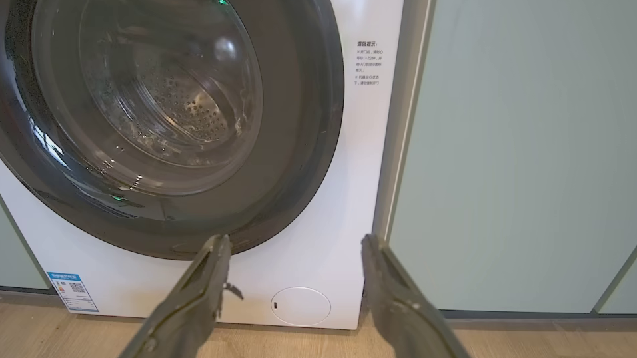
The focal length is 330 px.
The z-distance from the camera to pixel 59,86 is 16.2 inches.
Pixel 220,205 and pixel 59,86 sit about 10.5 inches from each other.
In this image, the depth of pixel 458,22 is roughly 15.6 inches.
Pixel 220,205 lies at roughly 18.2 inches from the camera.
